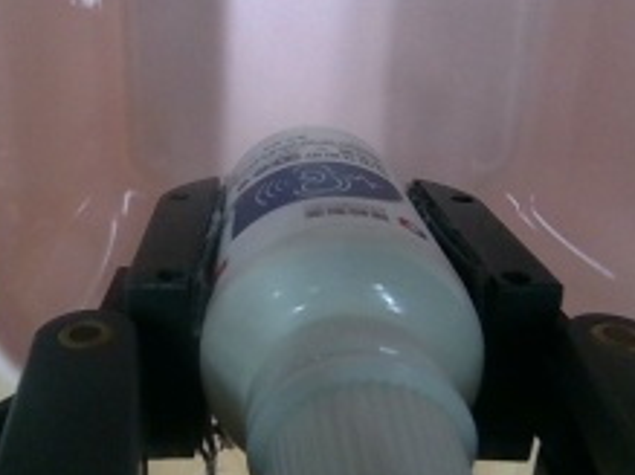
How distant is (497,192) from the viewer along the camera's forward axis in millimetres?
243

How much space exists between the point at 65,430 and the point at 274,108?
7.12 inches

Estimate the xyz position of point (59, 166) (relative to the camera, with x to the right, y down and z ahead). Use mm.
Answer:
(-94, -26, 221)

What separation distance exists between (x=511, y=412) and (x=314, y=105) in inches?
6.37

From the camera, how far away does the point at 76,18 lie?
0.661 ft

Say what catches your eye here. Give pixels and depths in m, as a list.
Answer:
- little white bottle [331,293]: 0.069 m

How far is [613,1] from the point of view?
20.8 centimetres

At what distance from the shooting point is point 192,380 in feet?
0.252

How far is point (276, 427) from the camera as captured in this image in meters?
0.061

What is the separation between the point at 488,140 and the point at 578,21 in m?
0.049

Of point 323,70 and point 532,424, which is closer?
point 532,424

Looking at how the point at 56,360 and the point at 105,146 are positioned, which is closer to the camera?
the point at 56,360

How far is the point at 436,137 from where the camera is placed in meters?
0.236

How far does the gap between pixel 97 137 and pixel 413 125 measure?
0.377 ft

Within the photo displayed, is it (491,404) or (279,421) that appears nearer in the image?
(279,421)

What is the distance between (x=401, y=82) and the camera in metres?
0.227

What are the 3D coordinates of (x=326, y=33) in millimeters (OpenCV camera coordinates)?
(3, -71, 218)

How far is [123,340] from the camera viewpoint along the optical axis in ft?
0.225
